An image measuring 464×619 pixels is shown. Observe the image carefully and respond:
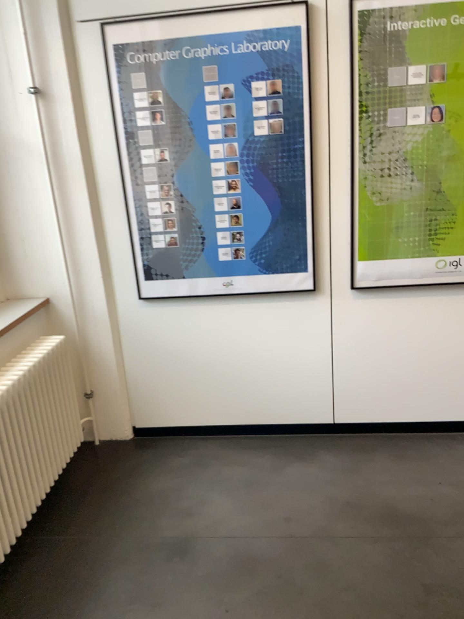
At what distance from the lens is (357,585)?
190 cm

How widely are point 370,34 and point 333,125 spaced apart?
0.40 meters

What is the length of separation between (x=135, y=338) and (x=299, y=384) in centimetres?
92

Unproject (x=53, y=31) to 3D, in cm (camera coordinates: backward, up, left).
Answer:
(-233, 122, 80)

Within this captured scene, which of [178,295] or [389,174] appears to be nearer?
[389,174]

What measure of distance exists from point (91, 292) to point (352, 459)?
5.23 feet

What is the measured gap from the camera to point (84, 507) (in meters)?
2.41

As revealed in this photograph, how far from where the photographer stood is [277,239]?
255 cm

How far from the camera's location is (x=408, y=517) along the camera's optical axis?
2.22 metres

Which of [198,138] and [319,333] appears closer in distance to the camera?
[198,138]

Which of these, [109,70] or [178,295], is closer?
[109,70]

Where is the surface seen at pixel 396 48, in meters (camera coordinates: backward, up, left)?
(-2.24, 1.10, -0.71)

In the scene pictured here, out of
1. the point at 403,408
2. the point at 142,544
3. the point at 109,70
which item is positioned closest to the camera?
the point at 142,544

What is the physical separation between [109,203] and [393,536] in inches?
78.0

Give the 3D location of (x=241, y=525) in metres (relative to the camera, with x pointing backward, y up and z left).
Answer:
(-2.25, -0.97, -0.05)

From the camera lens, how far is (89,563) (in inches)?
82.4

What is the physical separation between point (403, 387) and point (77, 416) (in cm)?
173

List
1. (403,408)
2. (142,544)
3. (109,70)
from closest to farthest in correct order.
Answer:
(142,544)
(109,70)
(403,408)

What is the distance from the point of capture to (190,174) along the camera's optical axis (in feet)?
8.13

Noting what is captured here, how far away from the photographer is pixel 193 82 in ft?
7.72

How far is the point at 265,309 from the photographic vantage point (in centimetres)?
268

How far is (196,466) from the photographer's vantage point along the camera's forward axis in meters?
2.68

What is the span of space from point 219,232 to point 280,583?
1540 millimetres
